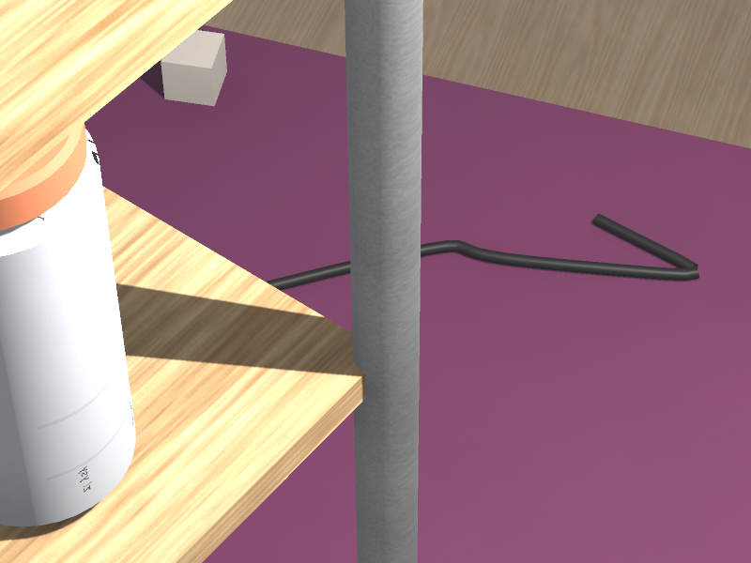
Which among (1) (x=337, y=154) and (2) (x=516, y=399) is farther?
(1) (x=337, y=154)

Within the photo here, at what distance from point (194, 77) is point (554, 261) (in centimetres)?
20.0

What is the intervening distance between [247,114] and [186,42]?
45 millimetres

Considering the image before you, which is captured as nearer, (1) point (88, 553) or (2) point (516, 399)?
(1) point (88, 553)

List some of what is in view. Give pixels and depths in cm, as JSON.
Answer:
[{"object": "cube", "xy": [195, 68], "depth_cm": 112.1}]

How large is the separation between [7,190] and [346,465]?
41.3cm

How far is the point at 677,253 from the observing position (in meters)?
1.064

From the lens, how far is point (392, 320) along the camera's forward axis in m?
0.722

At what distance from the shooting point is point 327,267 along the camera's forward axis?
1059mm

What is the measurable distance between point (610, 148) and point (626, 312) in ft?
0.339

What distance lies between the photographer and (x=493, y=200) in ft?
3.590

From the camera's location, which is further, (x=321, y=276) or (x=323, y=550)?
(x=321, y=276)

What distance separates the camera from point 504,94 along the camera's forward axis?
114.1 centimetres

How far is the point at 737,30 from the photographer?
2.453 meters

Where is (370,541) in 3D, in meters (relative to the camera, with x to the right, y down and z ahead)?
(-0.002, 0.090, 0.812)

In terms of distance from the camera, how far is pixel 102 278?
2.131 feet

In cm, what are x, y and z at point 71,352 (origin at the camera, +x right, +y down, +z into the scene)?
(-8.4, 2.0, 65.1)

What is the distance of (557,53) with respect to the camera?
2.431 m
